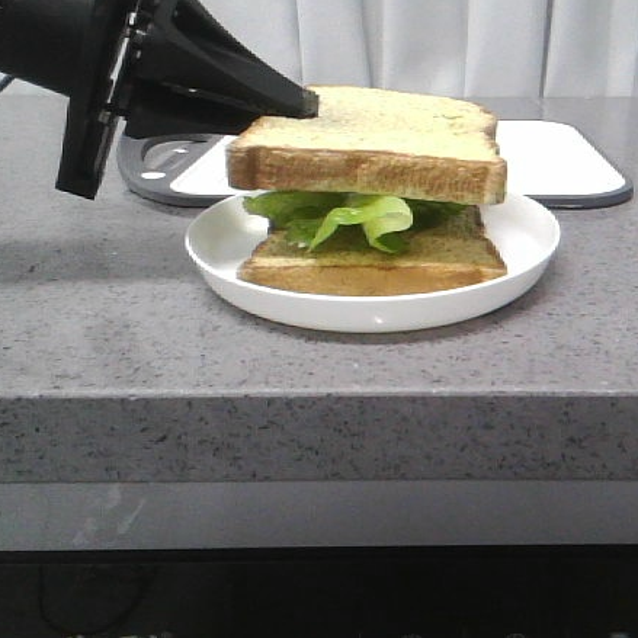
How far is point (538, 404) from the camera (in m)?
0.259
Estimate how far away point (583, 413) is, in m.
0.262
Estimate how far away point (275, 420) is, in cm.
26.2
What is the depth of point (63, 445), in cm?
26.5
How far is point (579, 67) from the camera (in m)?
0.832
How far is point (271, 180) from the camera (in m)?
0.294
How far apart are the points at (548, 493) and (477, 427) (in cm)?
6.1
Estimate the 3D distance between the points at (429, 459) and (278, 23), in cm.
67.9
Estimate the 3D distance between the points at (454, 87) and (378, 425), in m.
0.665
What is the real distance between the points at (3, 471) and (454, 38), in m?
0.710
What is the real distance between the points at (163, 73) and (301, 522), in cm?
19.8
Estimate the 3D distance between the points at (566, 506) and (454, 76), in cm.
65.1
